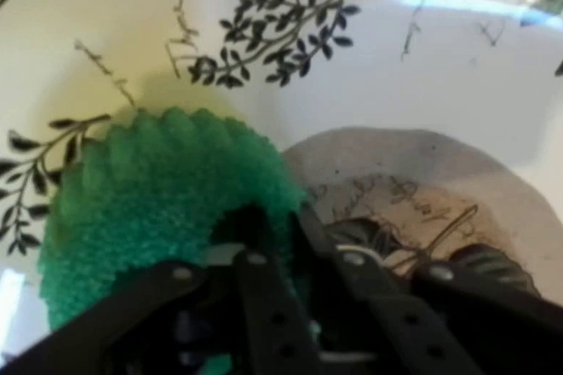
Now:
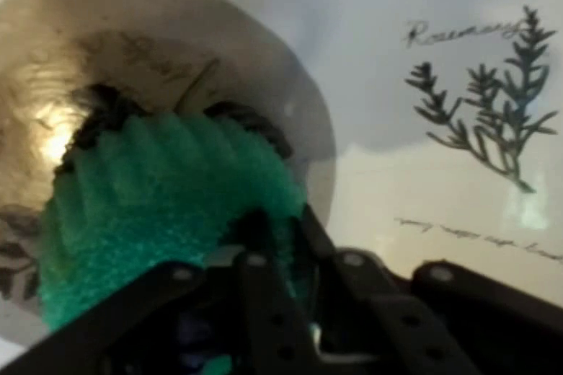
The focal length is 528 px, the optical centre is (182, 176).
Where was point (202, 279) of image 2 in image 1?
on the gripper
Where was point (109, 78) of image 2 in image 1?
[373, 213]
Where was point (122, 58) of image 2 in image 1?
[388, 198]
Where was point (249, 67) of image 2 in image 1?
[504, 214]
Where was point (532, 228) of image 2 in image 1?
out of view
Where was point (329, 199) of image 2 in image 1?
out of view
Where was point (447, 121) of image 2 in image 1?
out of view
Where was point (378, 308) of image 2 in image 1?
on the gripper
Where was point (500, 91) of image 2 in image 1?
out of view
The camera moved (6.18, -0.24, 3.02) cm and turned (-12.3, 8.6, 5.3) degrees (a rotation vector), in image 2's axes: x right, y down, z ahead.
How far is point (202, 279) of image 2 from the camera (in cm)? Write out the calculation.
In image 1: it moves with the camera, so can't triangulate
Estimated depth ≈ 11.9 cm
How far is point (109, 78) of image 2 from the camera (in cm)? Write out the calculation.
In image 1: (373, 213)
Lens distortion: small
Corrected for the turn = (373, 213) rotated by (12.3, -8.6, -5.3) degrees = (286, 86)
Parallax in x = 286 - 109 = 177 px
Pixels from centre = 286 - 182 = 104 px
Depth = (focal length · move right - pixels from centre · move ahead) / parallax = (528 · 6.18 - 104 · 3.02) / 177 = (3263.04 - 314.08) / 177 = 2948.96 / 177 = 16.7 cm
